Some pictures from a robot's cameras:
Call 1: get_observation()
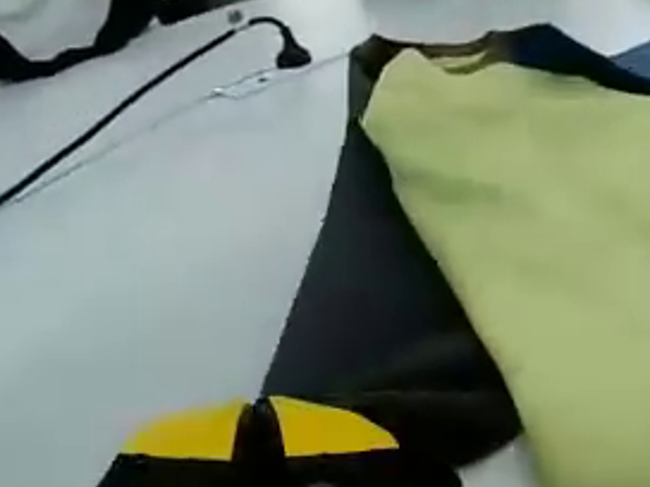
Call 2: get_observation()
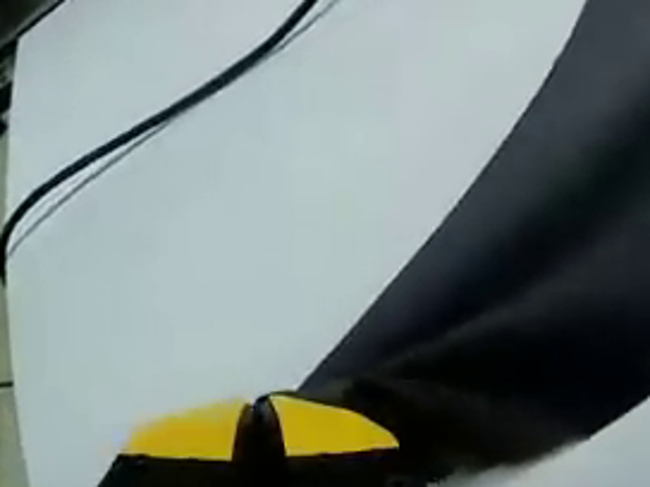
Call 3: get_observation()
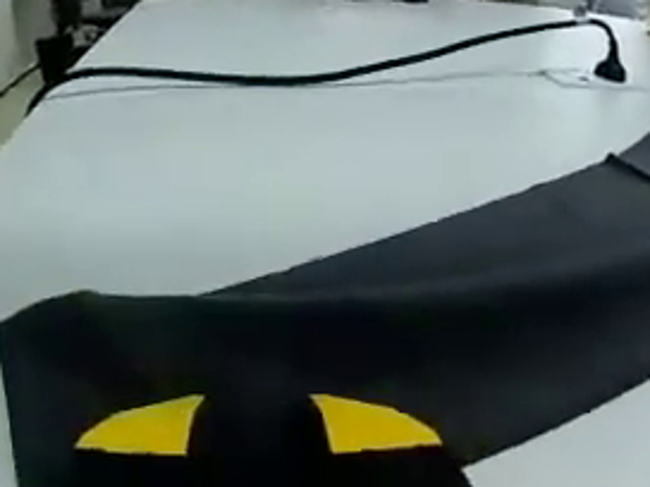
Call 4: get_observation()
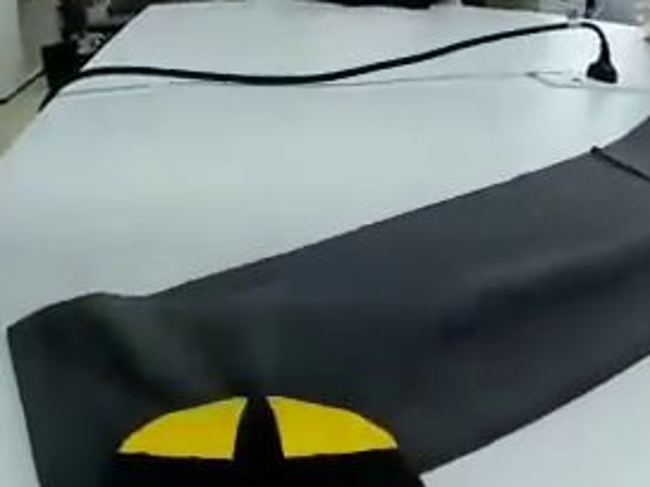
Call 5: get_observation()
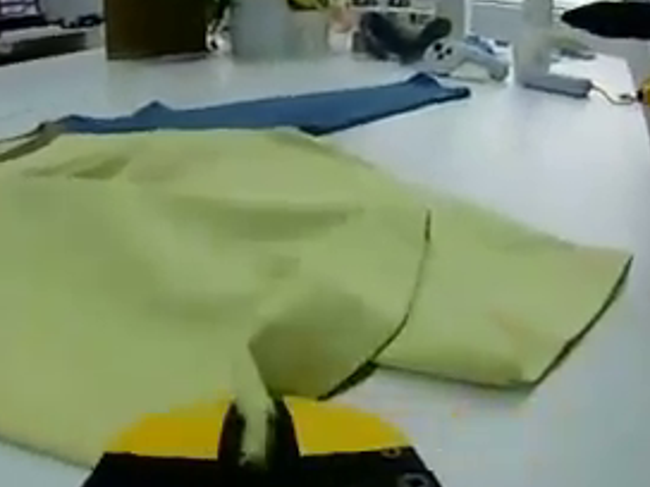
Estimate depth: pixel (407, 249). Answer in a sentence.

The camera is 7.8 inches from pixel (407, 249).

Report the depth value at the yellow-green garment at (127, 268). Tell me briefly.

Maybe 6.7 inches.

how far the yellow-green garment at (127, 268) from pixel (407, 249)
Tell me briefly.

Estimated: 4.2 inches.

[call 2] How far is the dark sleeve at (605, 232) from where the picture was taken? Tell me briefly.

Roughly 5.5 inches from the viewpoint.

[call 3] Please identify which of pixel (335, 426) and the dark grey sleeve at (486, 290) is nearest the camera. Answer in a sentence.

It's pixel (335, 426).

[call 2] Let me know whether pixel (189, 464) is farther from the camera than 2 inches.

Yes.

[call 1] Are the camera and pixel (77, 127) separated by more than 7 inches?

Yes.

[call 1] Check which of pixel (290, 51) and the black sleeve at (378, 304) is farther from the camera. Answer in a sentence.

It's pixel (290, 51).

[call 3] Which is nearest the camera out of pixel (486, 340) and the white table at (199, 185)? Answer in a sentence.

The nearer one is pixel (486, 340).

